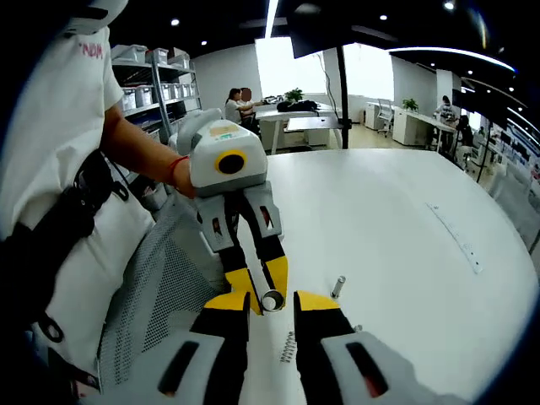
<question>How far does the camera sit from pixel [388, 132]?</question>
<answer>It's 349.1 cm away.</answer>
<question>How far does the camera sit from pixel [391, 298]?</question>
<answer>It's 23.3 cm away.</answer>
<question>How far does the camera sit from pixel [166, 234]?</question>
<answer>It's 26.1 cm away.</answer>
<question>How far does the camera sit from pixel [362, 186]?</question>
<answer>It's 50.6 cm away.</answer>
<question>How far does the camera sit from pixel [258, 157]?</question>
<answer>It's 15.6 cm away.</answer>
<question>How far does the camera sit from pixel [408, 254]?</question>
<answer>It's 29.3 cm away.</answer>
